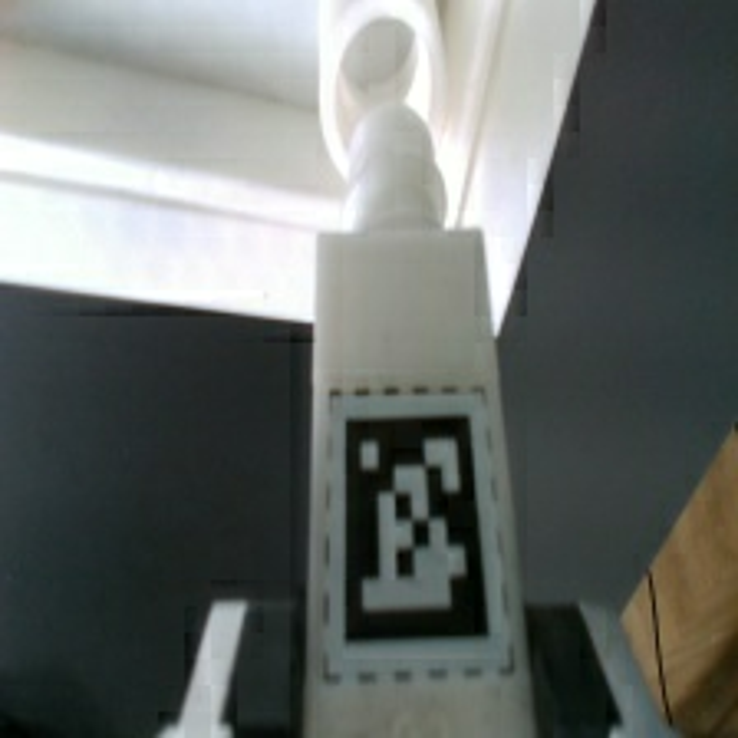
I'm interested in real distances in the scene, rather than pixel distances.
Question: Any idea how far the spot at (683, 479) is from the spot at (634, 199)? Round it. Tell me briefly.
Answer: That's roughly 12 centimeters.

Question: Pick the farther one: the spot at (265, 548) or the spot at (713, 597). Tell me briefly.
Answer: Looks like the spot at (713, 597).

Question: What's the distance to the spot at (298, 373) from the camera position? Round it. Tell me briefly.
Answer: I'd estimate 21 centimeters.

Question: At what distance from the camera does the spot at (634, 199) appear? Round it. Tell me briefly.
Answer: I'd estimate 19 centimeters.

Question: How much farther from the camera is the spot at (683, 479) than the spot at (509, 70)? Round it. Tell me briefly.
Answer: Approximately 13 centimeters.

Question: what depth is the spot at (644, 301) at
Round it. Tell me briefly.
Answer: About 21 centimeters from the camera.

